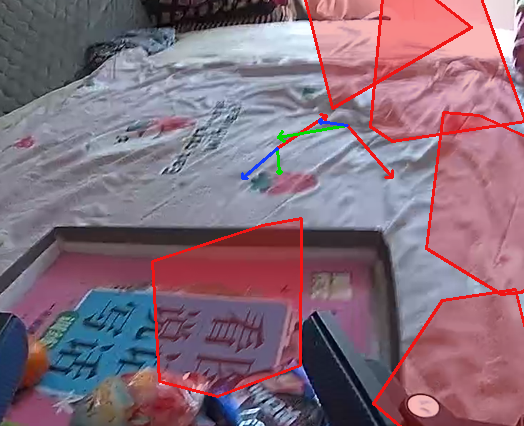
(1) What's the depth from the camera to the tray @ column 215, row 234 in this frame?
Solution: 0.369 meters
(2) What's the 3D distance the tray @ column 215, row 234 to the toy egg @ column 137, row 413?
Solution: 0.205 meters
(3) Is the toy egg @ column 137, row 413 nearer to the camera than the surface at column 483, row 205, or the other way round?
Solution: the toy egg @ column 137, row 413
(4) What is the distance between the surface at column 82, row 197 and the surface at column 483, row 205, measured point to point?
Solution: 0.447 meters
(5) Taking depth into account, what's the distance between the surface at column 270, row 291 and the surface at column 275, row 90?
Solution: 0.505 meters
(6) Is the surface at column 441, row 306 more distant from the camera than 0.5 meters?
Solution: no
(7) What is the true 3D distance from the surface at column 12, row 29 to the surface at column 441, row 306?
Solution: 1.202 meters
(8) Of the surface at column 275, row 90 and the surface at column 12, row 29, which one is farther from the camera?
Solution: the surface at column 12, row 29
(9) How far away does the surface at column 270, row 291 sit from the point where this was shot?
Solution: 0.331 meters
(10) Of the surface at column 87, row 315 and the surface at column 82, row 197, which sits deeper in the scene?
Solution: the surface at column 82, row 197
